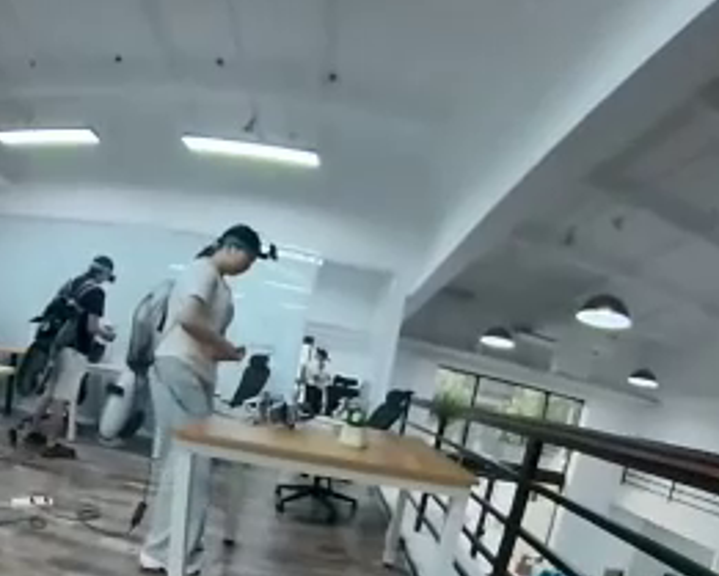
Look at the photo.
What's the range from the camera to the surface at (409,221) in m? Leave out the unit.
=> 5.07
Compute the depth of the surface at (679,475) in camera coordinates. Answer in m. Leave out the unit.
=> 0.69
The surface at (499,230) and the surface at (400,45): which is further from the camera?
=> surface at (400,45)
distance from camera to the surface at (81,216) in m? Leave out the unit.
=> 4.83
Give me the direct distance from the surface at (679,475) to the surface at (690,210). Answer in m. Leave out the unit.
=> 4.38
